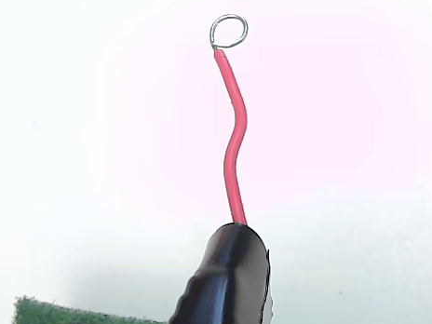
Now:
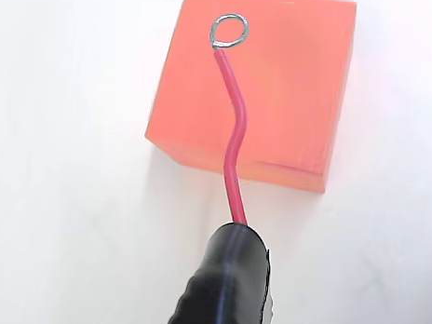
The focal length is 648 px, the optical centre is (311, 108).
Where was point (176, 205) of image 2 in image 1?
out of view
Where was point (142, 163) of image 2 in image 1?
out of view
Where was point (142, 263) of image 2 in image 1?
out of view
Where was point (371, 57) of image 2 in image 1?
out of view
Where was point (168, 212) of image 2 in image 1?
out of view
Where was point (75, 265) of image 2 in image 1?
out of view
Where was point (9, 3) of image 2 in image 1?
out of view
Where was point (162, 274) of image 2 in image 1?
out of view
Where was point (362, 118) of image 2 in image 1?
out of view
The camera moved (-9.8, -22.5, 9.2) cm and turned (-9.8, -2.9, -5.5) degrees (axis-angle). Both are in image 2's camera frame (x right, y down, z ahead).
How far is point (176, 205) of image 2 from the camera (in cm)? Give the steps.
Same point in image 1: out of view, so can't triangulate
Depth by eye ~ 17.6 cm
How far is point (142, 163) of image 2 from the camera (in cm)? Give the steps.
Same point in image 1: out of view, so can't triangulate
Depth by eye ~ 18.0 cm
